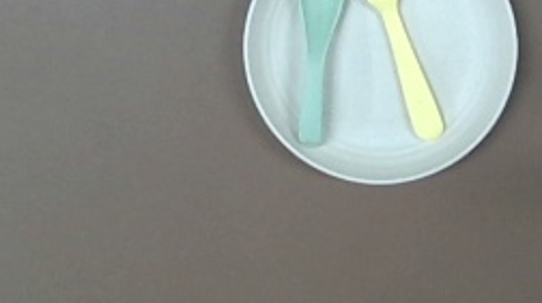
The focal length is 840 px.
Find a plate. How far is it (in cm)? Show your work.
Location: (454, 3)
Endpoints: (244, 48), (517, 48)
Apparent span = 517 - 244 = 273 px
Actual span ~ 20.2 cm
Depth = focal length * actual span / apparent span = 840 * 20.2 / 273 = 62.2 cm
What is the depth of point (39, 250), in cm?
66.0
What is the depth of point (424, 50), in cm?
62.6
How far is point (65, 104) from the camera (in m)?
0.645
